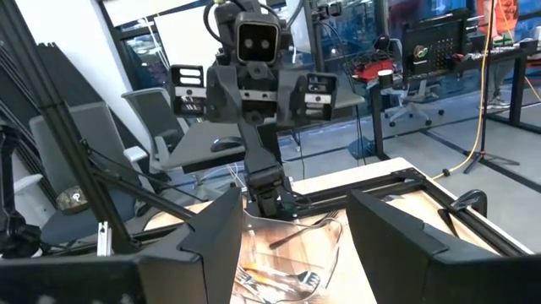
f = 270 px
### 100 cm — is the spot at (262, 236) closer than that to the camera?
yes

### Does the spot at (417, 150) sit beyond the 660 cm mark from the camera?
no

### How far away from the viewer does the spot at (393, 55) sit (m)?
2.44 m

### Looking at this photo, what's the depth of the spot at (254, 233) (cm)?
63 cm

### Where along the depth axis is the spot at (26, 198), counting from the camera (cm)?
182 cm

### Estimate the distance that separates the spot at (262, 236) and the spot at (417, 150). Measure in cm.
251 cm

